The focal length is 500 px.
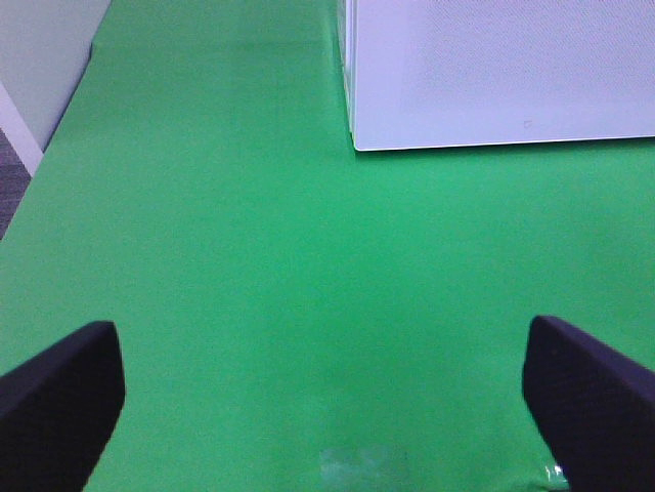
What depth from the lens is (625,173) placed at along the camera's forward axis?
20.58 inches

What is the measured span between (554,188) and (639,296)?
5.35 inches

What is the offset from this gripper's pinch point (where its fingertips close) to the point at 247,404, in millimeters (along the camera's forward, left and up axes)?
(248, 57, -99)

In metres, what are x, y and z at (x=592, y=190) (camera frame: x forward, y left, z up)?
(0.509, -0.266, 0.034)

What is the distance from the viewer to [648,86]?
50.2 centimetres

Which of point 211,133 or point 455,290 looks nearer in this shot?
point 455,290

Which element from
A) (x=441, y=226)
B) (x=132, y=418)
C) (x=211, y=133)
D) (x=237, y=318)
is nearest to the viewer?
(x=132, y=418)

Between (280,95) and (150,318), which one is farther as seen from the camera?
(280,95)

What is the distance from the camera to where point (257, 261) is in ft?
1.513

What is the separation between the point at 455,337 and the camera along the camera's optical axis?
15.78 inches

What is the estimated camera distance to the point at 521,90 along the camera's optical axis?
1.650 feet

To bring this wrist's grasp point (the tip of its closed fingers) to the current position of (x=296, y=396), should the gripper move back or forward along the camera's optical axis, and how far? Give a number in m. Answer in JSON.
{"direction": "forward", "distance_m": 0.251}

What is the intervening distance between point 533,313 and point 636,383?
35.0 centimetres

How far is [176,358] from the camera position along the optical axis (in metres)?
0.397

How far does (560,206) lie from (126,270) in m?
0.414

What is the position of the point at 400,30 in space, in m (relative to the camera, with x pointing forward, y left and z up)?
(0.451, -0.067, 0.172)

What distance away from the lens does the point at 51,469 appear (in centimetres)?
9.2

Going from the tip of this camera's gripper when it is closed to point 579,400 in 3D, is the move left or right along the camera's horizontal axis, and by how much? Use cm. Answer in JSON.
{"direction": "right", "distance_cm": 5.0}

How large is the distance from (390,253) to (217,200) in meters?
0.188

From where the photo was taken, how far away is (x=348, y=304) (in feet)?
1.396

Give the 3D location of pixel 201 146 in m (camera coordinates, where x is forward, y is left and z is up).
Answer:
(0.585, 0.144, 0.090)

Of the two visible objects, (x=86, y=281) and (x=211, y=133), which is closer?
(x=86, y=281)

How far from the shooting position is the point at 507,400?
365mm

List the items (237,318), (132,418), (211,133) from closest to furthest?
(132,418), (237,318), (211,133)

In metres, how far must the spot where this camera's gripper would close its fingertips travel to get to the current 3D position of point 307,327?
0.295

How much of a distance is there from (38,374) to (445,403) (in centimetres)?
32.3

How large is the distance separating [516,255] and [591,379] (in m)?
0.379
